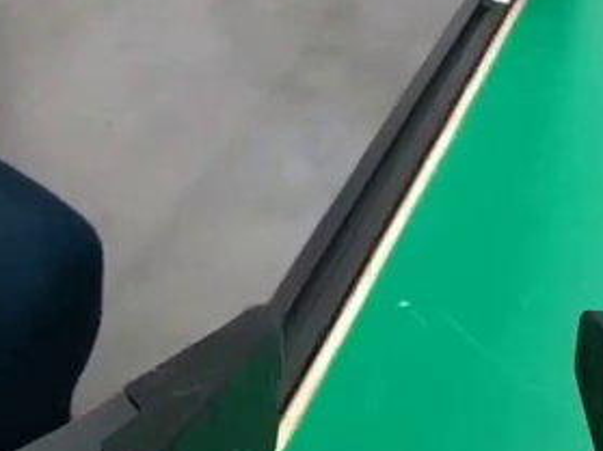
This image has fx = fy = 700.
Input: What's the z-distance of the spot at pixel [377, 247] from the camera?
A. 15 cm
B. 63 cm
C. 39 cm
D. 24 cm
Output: D
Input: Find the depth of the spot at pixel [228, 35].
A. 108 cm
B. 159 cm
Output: B
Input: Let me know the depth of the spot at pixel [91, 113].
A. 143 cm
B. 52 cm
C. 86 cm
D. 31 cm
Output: A
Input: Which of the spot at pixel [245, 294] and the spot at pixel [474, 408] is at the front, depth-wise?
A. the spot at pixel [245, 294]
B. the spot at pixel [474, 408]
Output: B
